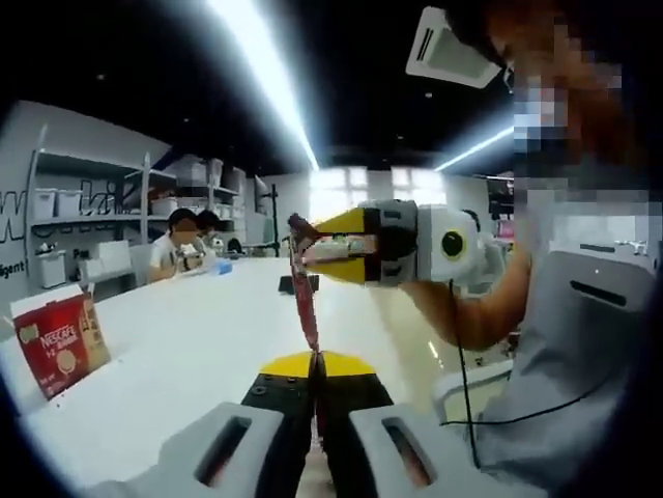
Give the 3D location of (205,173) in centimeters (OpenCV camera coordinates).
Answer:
(-201.7, -131.0, 315.1)

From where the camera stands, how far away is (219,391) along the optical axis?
0.293m

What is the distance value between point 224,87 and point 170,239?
1910mm

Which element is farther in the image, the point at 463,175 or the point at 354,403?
the point at 463,175

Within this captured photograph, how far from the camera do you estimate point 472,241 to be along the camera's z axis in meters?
0.165

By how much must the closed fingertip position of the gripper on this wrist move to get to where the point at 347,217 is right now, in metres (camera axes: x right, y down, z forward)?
(0.020, -0.077, 0.045)

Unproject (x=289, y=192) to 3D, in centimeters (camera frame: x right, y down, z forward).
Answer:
(-86.1, -142.8, 514.8)

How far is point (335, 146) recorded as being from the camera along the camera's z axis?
4.192 m

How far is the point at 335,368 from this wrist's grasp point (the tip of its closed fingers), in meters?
0.041

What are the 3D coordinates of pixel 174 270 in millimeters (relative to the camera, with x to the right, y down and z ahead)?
(-1017, 127, 1229)

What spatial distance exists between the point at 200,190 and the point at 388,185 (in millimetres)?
4063

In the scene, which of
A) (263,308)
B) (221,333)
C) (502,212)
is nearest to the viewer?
(221,333)

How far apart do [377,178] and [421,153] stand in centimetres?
125.1

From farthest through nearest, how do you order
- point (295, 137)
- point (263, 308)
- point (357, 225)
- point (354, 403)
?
1. point (295, 137)
2. point (263, 308)
3. point (357, 225)
4. point (354, 403)

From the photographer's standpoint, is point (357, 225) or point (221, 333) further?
point (221, 333)

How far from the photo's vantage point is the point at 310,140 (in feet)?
12.616

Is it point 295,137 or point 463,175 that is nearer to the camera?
point 295,137

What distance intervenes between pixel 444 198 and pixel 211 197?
5.145m

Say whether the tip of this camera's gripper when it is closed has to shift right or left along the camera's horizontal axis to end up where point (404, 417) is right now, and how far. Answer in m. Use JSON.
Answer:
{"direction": "right", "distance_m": 0.026}

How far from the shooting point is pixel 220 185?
12.676 ft

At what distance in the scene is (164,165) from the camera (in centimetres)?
264.0

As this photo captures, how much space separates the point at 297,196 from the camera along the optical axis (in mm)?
5132

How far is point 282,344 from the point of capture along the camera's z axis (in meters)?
0.477

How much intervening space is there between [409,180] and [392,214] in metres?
5.359

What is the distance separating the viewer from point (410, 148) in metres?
4.047

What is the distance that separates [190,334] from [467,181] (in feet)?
20.442

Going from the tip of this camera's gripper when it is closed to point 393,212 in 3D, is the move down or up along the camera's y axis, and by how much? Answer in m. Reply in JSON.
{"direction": "up", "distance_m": 0.086}
